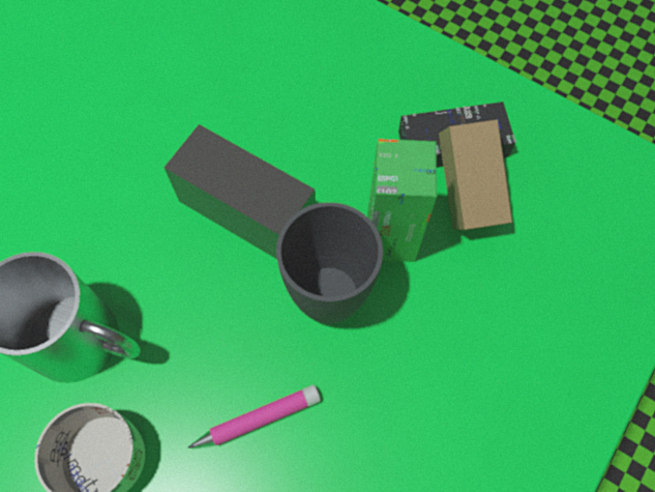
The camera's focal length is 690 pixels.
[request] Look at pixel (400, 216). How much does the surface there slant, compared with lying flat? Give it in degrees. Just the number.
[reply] 90
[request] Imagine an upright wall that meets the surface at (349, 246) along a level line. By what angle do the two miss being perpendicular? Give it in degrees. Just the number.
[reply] 83
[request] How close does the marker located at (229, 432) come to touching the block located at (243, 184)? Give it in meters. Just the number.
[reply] 0.111
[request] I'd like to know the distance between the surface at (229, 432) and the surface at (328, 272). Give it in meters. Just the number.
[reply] 0.160
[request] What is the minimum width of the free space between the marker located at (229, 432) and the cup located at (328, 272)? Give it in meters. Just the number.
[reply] 0.052
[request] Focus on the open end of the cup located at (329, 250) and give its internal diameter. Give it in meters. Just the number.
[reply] 0.072
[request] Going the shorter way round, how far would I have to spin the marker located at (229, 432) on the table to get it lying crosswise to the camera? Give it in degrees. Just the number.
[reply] 23
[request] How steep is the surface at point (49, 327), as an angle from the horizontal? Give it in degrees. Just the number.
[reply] 0
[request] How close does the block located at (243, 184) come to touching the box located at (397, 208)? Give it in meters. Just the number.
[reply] 0.047
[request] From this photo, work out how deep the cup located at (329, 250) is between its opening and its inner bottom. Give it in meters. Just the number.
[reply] 0.103
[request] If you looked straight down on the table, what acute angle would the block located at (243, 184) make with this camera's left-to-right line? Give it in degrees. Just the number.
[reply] 32
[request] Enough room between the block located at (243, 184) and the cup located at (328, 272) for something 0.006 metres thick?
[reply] yes
